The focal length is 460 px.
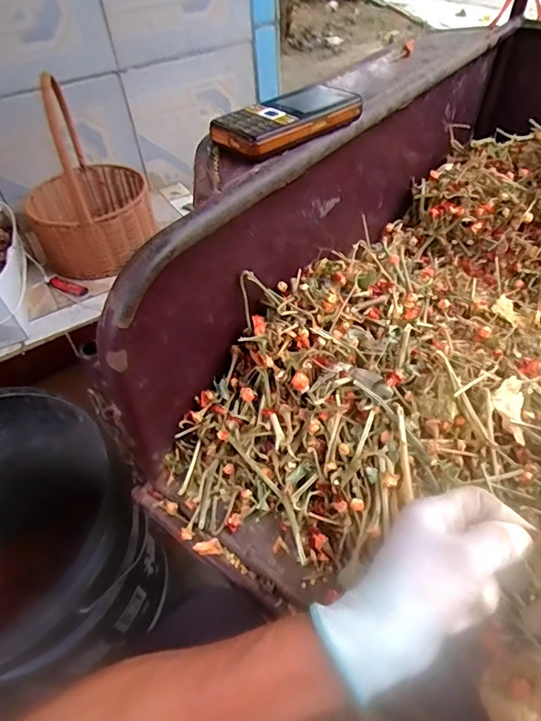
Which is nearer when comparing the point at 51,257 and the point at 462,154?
the point at 462,154

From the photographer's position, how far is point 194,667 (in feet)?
0.886

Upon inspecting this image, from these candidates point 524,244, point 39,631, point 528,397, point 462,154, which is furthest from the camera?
point 462,154

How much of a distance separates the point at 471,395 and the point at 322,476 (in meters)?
0.150

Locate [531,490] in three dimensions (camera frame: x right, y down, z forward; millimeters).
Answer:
(217, 108, 378)

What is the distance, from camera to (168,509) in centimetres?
40.7

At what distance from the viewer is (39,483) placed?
70.2cm

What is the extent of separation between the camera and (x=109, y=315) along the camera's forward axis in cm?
28.4

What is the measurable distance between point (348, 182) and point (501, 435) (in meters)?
0.298

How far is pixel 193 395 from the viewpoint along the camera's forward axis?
0.430 meters

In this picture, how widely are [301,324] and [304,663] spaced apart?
263mm

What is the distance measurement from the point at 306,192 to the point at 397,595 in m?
0.339

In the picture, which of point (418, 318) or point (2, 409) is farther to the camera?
point (2, 409)

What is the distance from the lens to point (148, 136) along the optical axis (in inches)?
39.91

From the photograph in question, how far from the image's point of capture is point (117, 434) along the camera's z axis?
37.9cm

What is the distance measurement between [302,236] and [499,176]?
1.130ft

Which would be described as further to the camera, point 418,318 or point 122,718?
point 418,318

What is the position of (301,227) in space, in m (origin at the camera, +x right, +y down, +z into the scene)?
(0.032, -0.135, 0.463)

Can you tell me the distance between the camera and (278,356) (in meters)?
0.410

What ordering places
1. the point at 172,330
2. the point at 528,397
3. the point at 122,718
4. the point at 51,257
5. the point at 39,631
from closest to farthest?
the point at 122,718 < the point at 172,330 < the point at 528,397 < the point at 39,631 < the point at 51,257

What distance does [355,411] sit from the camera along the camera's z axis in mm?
429

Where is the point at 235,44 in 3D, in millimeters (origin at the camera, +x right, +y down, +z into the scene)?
(-73, -660, 950)

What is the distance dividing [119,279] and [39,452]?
0.502 m
